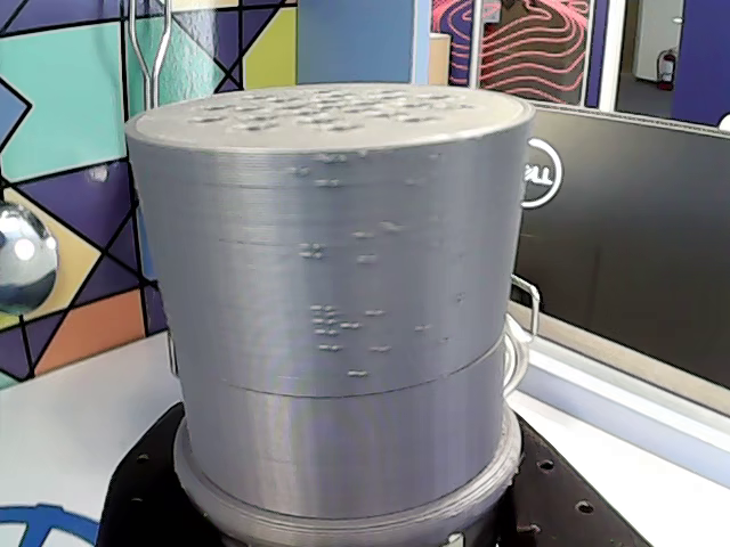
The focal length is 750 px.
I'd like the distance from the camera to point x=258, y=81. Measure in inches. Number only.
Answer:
12.5
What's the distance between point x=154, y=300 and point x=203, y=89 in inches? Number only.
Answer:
3.6
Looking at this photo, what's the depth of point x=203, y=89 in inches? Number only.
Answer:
11.8
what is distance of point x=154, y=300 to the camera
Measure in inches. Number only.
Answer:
12.5
